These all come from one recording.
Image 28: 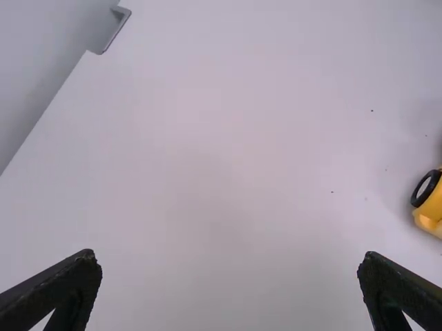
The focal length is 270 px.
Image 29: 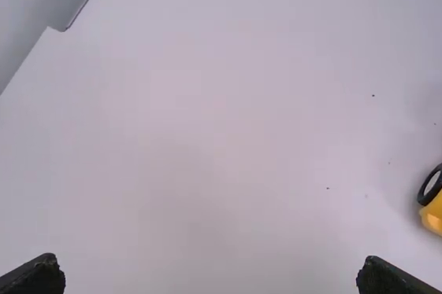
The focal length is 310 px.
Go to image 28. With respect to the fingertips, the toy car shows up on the right side of the frame.
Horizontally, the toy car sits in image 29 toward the right.
